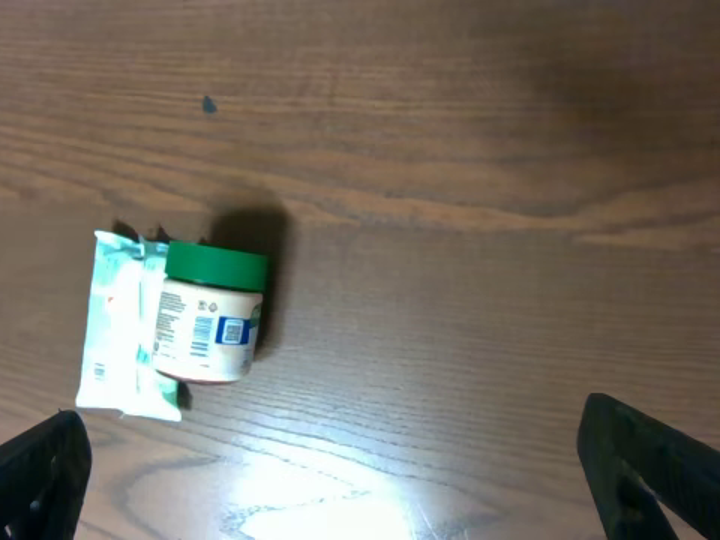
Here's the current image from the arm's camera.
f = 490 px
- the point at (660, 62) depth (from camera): 0.32m
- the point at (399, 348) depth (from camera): 0.33m
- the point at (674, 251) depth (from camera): 0.31m
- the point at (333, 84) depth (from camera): 0.35m
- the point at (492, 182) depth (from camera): 0.33m
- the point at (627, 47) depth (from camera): 0.32m
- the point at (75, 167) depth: 0.38m
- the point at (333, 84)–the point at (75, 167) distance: 0.22m
